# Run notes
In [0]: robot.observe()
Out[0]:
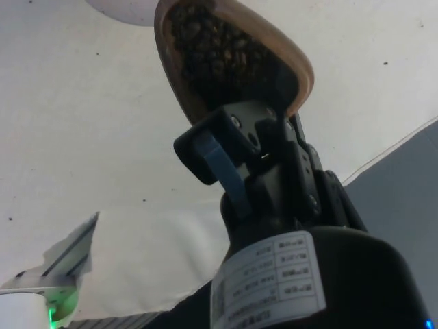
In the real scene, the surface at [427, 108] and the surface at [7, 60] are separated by 55 cm, point to point.
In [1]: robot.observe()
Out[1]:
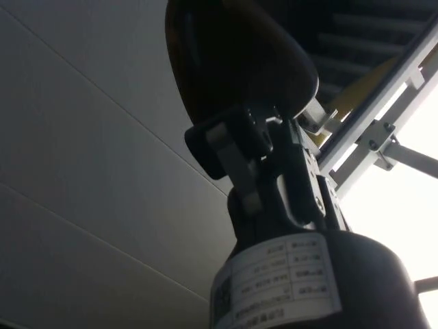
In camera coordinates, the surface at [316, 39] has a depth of 331 cm.
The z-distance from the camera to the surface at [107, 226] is 133 cm.
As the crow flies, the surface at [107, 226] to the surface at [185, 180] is 30 cm.
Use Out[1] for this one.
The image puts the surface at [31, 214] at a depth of 117 cm.
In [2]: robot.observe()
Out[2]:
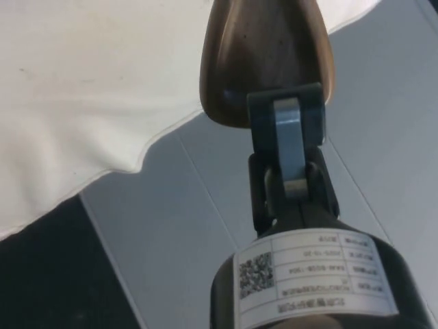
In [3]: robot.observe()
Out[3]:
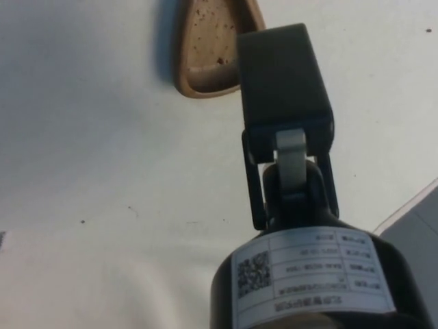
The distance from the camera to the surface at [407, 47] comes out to 38 cm.
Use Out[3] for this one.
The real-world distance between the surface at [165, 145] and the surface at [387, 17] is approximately 21 cm.
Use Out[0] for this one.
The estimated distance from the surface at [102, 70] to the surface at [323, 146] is 35 cm.
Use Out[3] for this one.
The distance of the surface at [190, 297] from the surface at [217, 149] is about 21 cm.
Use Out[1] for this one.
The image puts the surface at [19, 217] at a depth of 115 cm.
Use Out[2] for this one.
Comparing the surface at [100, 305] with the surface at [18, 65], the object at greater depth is the surface at [100, 305].
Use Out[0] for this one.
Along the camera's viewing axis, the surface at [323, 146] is 61 cm out.
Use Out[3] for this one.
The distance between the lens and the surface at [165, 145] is 35 cm.
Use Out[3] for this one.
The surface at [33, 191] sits 34 cm from the camera.
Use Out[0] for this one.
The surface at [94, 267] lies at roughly 69 cm from the camera.
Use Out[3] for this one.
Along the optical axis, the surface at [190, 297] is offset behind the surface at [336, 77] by 13 cm.
